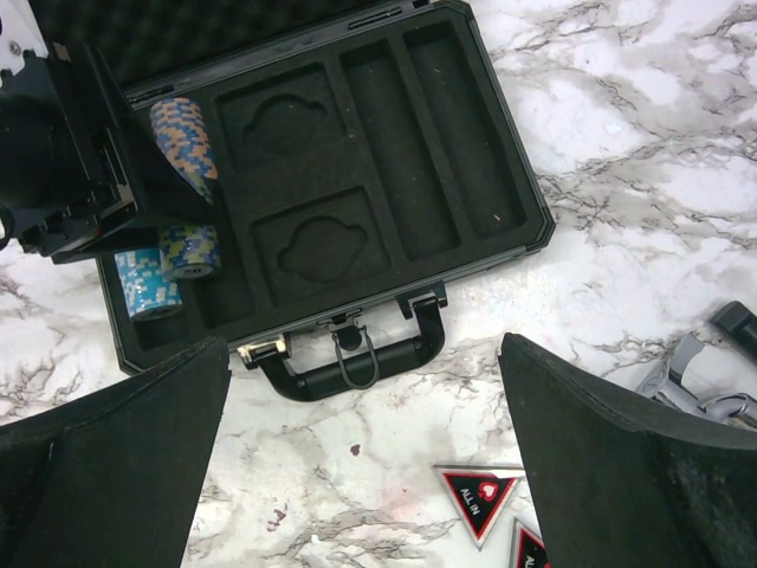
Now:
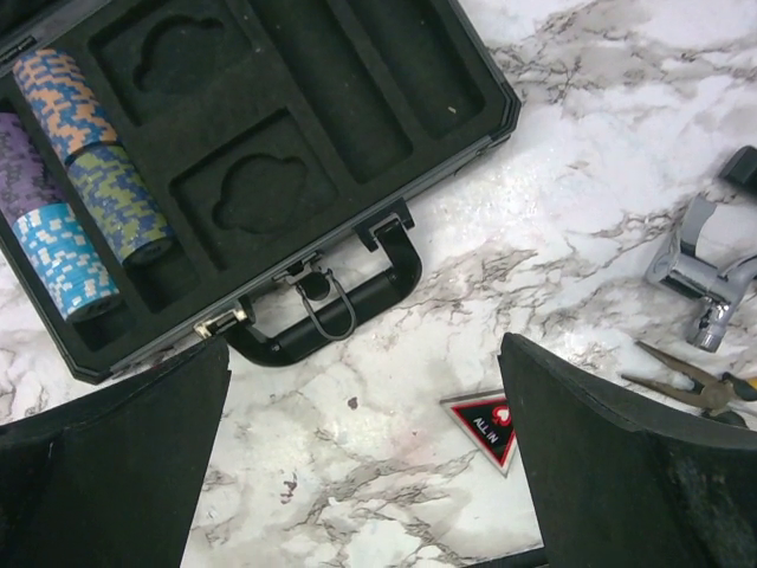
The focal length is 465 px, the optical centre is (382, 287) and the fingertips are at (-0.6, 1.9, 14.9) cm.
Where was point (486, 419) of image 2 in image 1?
[472, 492]
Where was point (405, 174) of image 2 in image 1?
[449, 261]
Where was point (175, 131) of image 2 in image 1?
[267, 183]
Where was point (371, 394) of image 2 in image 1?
[374, 445]
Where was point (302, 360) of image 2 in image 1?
[319, 400]
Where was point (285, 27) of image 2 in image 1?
[374, 122]
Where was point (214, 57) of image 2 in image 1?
[313, 132]
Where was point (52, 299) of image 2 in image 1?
[125, 297]
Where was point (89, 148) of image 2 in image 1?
[194, 181]
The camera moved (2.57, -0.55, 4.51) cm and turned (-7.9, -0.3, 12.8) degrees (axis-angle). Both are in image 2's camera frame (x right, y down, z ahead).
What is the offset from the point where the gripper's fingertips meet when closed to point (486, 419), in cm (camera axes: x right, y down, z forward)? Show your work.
In image 1: (472, 492)
Lens distortion: small
With the camera's turn undone = (472, 492) rotated by (7.9, 0.3, -12.8) degrees = (505, 396)
Parallax in y = 396 - 419 = -23 px
Pixels from centre = 396 - 287 = 109 px
Depth = (focal length × move down - pixels from centre × move ahead) / parallax = (465 × (-0.55) - 109 × 4.51) / (-23) = (-255.75 - 491.59) / (-23) = -747.34 / (-23) = 32.5 cm
Right of the camera = (x - centre x) × depth / focal length = (486 - 382) × 32.5 / 465 = 7.3 cm
Down from the camera = (y - centre y) × depth / focal length = (419 - 287) × 32.5 / 465 = 9.2 cm
From the fingertips = (right, down, depth) - fingertips = (7.3, 9.2, 32.5) - (-0.6, 1.9, 14.9) = (7.9, 7.3, 17.6) cm
If I closed now, would that point be between the fingertips? no
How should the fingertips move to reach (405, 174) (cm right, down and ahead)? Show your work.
In image 1: (449, 261)
Lens distortion: small
With the camera's turn undone = (449, 261) rotated by (7.9, 0.3, -12.8) degrees = (438, 181)
Parallax in x = 438 - 405 = 33 px
Pixels from centre = 438 - 382 = 56 px
Depth = (focal length × move right - pixels from centre × move ahead) / parallax = (465 × 2.57 - 56 × 4.51) / 33 = (1195.05 - 252.56) / 33 = 942.49 / 33 = 28.6 cm
Right of the camera = (x - centre x) × depth / focal length = (405 - 382) × 28.6 / 465 = 1.4 cm
Down from the camera = (y - centre y) × depth / focal length = (174 - 287) × 28.6 / 465 = -7.0 cm
From the fingertips = (right, down, depth) - fingertips = (1.4, -7.0, 28.6) - (-0.6, 1.9, 14.9) = (2.0, -8.9, 13.7) cm
If I closed now, would that point be between the fingertips? no
